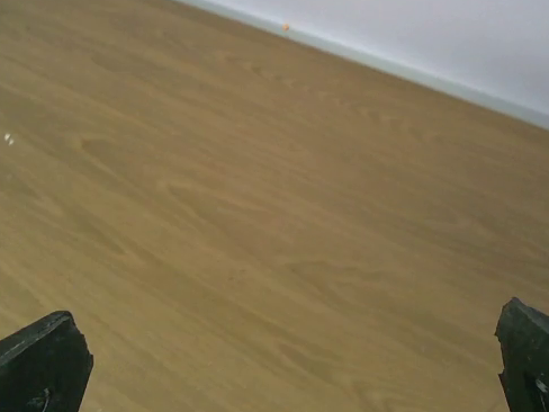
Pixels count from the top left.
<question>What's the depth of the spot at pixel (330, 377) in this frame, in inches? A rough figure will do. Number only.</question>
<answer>12</answer>
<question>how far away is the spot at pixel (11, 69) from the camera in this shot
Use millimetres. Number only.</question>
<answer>506</answer>
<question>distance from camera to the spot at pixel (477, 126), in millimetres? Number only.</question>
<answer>414</answer>
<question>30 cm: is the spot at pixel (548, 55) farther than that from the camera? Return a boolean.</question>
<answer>true</answer>
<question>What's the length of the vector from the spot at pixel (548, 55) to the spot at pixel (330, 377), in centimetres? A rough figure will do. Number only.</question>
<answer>33</answer>
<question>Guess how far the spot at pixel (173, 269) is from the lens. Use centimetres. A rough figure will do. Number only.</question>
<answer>37</answer>
